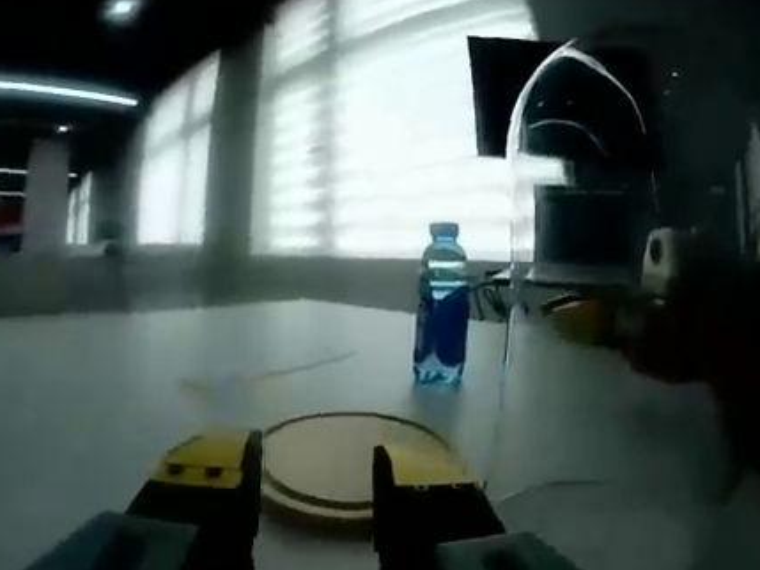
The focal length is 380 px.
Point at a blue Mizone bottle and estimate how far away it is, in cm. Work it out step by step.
Location: (445, 289)
Edges: (437, 381), (450, 224)
Apparent size = √((450 - 437)² + (381 - 224)²) = 158 px
True size ≈ 20.8 cm
Depth = focal length × true size / apparent size = 380 × 20.8 / 158 = 50.0 cm
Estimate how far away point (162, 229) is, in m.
3.515
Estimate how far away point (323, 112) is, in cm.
205.5
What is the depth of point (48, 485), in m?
0.183
